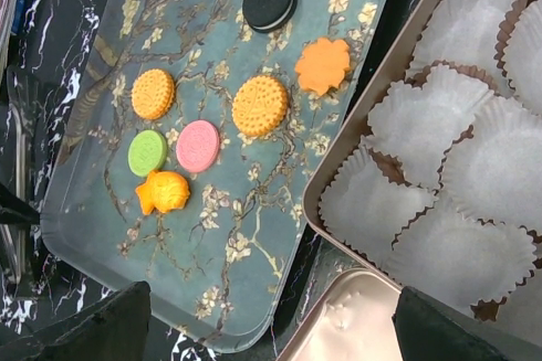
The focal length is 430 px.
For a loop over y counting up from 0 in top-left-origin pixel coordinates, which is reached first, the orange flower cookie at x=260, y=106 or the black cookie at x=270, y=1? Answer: The black cookie
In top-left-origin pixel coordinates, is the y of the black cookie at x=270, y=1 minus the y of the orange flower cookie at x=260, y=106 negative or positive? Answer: Negative
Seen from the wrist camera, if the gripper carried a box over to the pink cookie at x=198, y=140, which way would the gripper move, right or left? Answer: Left
